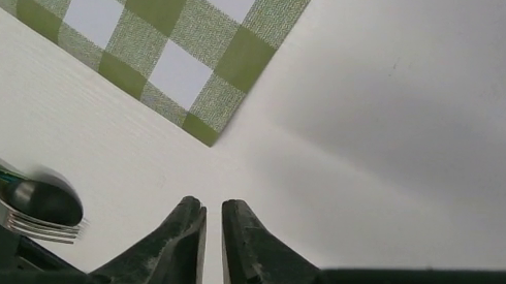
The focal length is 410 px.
Relative to my fingers, the green-and-white checked cloth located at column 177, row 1 is on my left.
Measured from the camera, the green-and-white checked cloth is 17.4 cm away.
